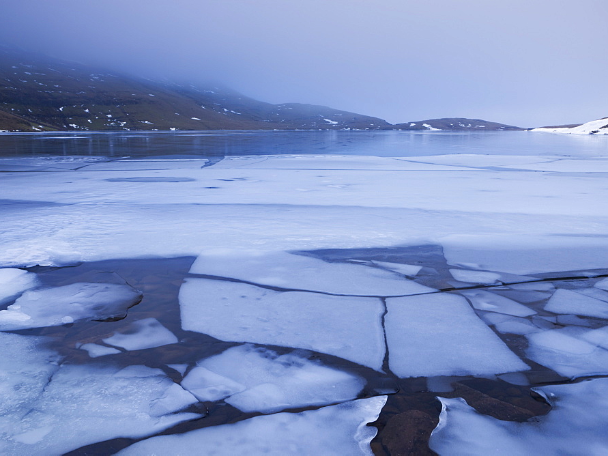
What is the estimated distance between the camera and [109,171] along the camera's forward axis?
918cm

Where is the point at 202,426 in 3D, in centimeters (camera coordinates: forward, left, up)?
(139, 34, -67)

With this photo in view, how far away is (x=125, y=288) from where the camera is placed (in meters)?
2.58

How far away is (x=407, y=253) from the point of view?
3.30 metres

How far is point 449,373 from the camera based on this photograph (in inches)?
67.8

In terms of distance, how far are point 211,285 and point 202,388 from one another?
108 centimetres

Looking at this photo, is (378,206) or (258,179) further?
(258,179)

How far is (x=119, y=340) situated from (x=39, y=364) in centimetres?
34

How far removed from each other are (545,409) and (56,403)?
1755 millimetres

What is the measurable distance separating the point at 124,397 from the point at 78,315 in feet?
2.89

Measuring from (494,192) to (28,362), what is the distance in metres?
6.24

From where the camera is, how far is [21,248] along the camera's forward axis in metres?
3.27

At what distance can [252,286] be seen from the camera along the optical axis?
263 centimetres

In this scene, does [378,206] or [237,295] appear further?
[378,206]

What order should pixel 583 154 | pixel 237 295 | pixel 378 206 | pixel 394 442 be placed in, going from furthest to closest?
1. pixel 583 154
2. pixel 378 206
3. pixel 237 295
4. pixel 394 442

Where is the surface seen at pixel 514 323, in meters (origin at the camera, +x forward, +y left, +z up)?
(2.16, -1.07, -0.49)

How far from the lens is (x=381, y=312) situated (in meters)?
2.26

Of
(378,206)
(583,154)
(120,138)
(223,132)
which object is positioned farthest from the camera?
(223,132)

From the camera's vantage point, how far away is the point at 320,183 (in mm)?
7189

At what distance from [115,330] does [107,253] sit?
1349 millimetres

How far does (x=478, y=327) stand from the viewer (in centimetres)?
211

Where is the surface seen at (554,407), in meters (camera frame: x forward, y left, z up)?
(1.53, -0.90, -0.64)
